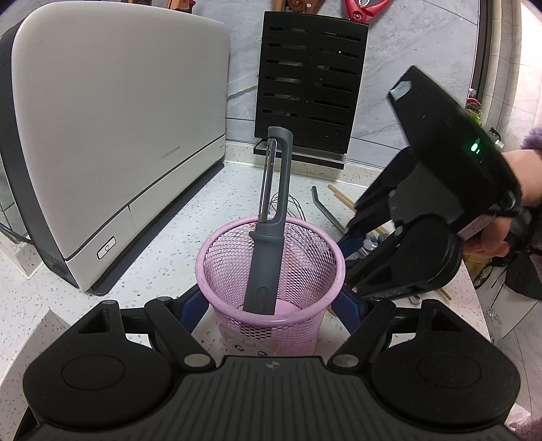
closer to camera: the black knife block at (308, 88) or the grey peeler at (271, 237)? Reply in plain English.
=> The grey peeler is closer.
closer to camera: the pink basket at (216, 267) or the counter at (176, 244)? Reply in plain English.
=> The pink basket is closer.
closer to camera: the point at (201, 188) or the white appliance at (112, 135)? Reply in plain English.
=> The white appliance at (112, 135) is closer.
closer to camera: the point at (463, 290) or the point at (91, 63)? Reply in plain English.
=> The point at (91, 63) is closer.
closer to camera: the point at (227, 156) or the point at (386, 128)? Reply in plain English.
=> The point at (386, 128) is closer.
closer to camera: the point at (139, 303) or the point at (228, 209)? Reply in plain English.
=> The point at (139, 303) is closer.
